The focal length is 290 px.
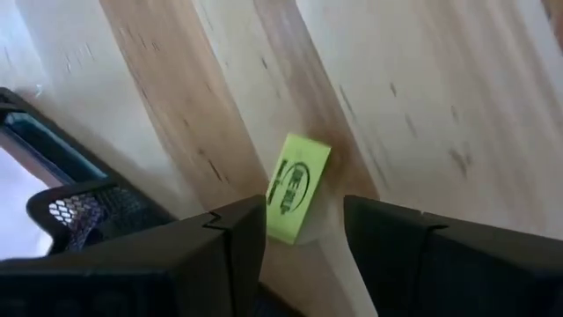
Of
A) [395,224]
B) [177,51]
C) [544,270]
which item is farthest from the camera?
[177,51]

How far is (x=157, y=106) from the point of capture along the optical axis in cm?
14.8

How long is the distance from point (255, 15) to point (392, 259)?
122 mm

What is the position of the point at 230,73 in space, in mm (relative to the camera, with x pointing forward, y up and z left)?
(141, 43, 26)

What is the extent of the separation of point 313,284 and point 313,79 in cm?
10.2

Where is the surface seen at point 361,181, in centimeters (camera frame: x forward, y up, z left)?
(13.7, -1.0, -3.8)

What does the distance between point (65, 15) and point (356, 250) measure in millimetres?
185

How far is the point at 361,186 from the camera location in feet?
0.452

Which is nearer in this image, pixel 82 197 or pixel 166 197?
pixel 82 197

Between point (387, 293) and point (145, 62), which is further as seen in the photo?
point (145, 62)

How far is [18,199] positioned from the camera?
0.439 feet

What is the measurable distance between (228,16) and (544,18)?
14.0cm

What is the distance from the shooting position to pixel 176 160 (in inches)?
5.86

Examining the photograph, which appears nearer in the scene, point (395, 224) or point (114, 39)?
point (395, 224)

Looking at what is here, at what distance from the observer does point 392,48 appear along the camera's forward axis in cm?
13.0

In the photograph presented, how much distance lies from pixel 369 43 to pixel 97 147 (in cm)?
15.1

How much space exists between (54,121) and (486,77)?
21.9 centimetres

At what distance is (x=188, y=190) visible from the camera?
0.149m

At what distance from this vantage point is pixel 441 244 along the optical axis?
0.057 m

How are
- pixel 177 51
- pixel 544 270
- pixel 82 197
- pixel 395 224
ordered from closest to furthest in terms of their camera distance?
pixel 544 270, pixel 395 224, pixel 82 197, pixel 177 51

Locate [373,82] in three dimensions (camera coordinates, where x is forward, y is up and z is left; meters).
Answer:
(0.133, 0.037, -0.042)

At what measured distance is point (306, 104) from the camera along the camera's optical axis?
0.138 m

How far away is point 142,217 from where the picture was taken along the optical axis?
13.9cm
